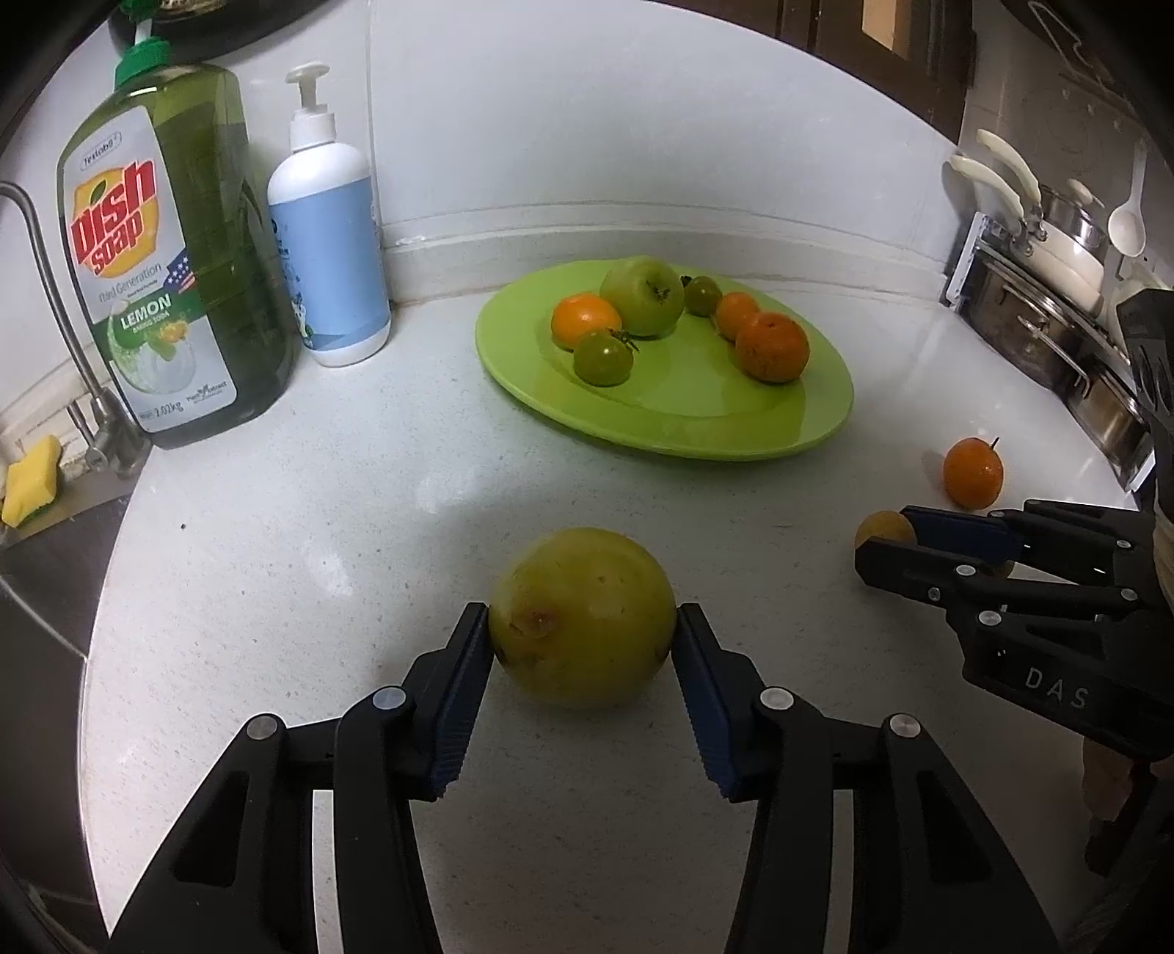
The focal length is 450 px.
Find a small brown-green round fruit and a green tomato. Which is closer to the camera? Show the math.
Small brown-green round fruit: pixel (585, 614), depth ≈ 9.3 cm
Green tomato: pixel (601, 356), depth ≈ 21.0 cm
Compare the depths: 9.3 < 21.0
Closer to the camera: small brown-green round fruit
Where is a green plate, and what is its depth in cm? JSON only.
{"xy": [687, 402], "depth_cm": 22.0}
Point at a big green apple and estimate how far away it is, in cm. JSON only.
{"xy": [642, 286], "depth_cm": 23.0}
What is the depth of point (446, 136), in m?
0.23
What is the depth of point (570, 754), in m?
0.12
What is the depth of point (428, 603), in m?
0.15
